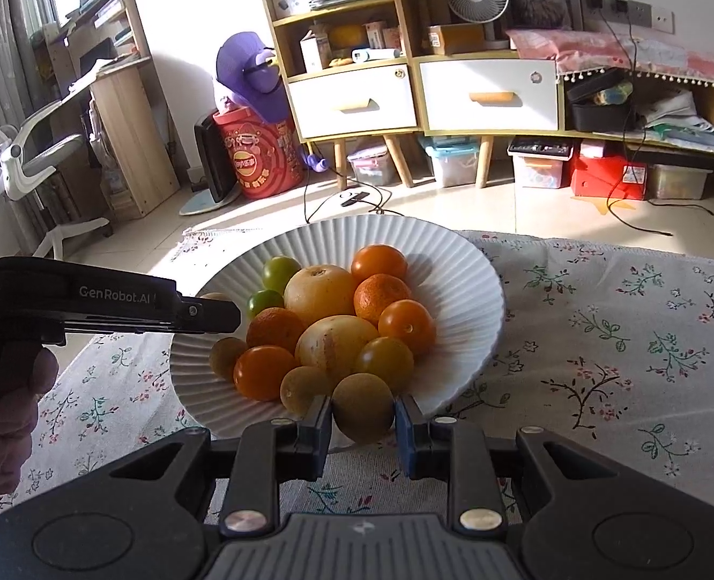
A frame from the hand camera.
sensor-to-surface at (455, 486) distance:
2.5 inches.
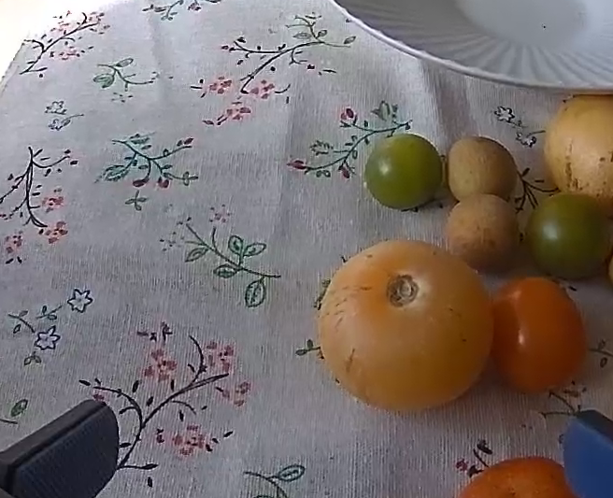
sensor-to-surface at (559, 97) distance:
10.9 inches.
